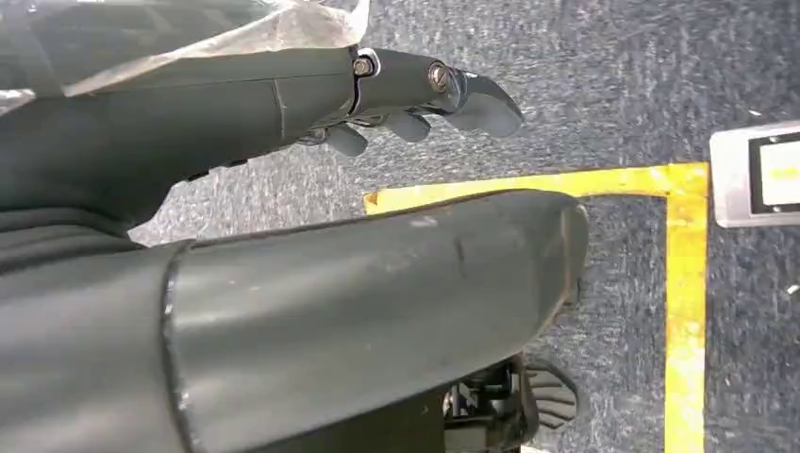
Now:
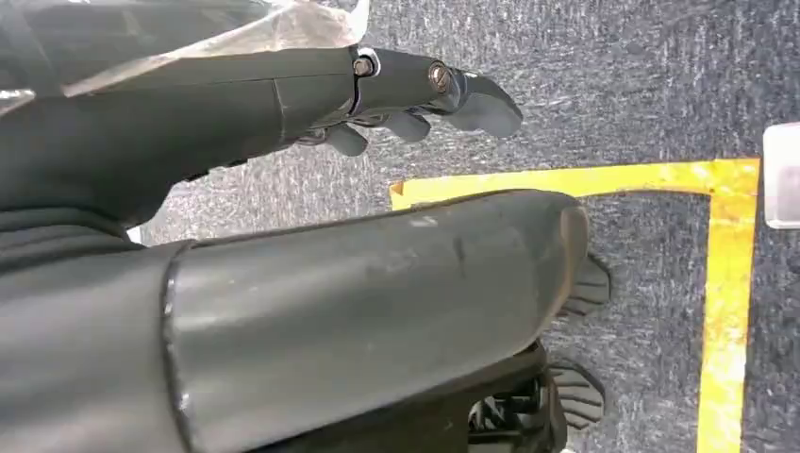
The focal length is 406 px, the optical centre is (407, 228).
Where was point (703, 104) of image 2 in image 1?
[656, 113]
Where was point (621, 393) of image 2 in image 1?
[592, 391]
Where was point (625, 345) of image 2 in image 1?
[594, 344]
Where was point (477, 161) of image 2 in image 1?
[449, 170]
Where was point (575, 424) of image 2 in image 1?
[550, 424]
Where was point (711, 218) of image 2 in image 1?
[668, 219]
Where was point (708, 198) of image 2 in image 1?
[664, 200]
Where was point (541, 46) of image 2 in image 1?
[506, 60]
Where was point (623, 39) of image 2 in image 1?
[582, 53]
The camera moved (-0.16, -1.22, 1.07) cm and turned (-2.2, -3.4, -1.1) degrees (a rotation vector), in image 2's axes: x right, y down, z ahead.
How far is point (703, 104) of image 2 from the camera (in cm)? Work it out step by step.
Match in image 1: (656, 113)
Lens distortion: small
Without the rotation = (656, 113) rotated by (2.2, 3.4, 1.1) degrees = (696, 96)
Disparity in y = 96 - 104 = -8 px, too small to triangulate
Estimated depth ≈ 50.1 cm
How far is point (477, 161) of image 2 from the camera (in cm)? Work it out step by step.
Match in image 1: (449, 170)
Lens distortion: small
Without the rotation = (449, 170) rotated by (2.2, 3.4, 1.1) degrees = (475, 155)
Disparity in y = 155 - 161 = -6 px, too small to triangulate
Estimated depth ≈ 67.5 cm
